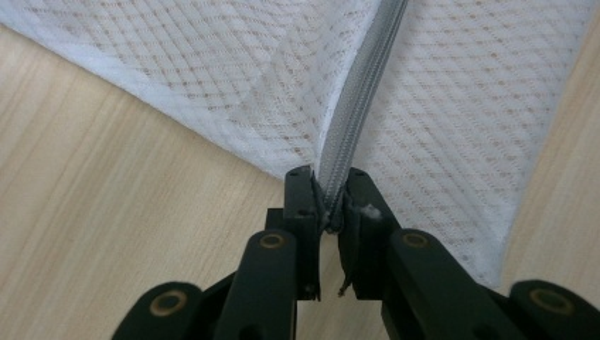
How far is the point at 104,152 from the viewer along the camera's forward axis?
0.135m

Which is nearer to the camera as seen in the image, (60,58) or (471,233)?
(471,233)

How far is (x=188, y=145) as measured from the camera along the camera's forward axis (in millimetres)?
132

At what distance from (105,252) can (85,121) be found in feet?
0.195

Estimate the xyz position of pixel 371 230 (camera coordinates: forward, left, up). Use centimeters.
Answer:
(7.3, -1.7, -1.4)

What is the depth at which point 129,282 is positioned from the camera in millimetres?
126

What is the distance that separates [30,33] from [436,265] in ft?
0.637

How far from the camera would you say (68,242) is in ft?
0.426

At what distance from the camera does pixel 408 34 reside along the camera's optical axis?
131 millimetres

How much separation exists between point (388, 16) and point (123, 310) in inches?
6.14

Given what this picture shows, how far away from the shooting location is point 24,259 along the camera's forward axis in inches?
5.12

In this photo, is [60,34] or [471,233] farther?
[60,34]

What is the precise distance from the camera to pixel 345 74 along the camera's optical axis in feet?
0.345

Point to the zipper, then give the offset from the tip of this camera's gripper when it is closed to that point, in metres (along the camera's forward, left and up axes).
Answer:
(361,92), offset (-0.008, -0.011, 0.034)

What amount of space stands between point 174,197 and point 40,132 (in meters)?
0.072

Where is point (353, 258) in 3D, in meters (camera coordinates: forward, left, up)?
(0.079, -0.014, -0.023)

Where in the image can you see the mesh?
(234, 78)

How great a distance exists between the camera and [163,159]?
0.132m
